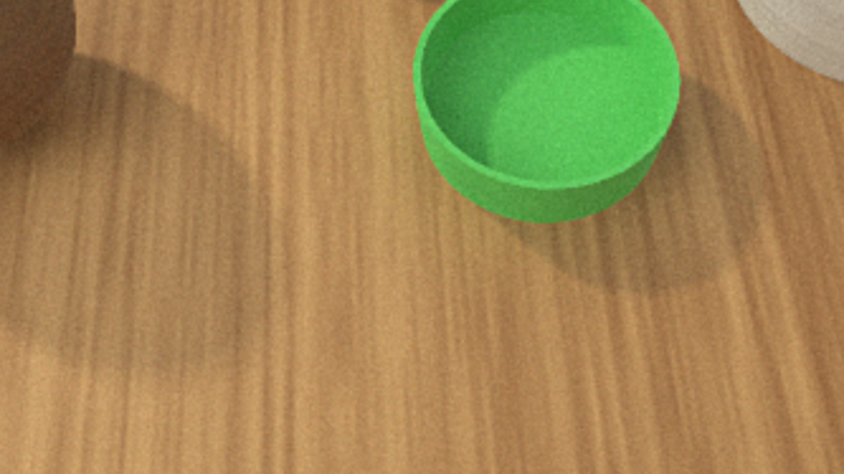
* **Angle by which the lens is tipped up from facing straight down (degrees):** 26 degrees
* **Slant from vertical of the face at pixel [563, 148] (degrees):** 90 degrees
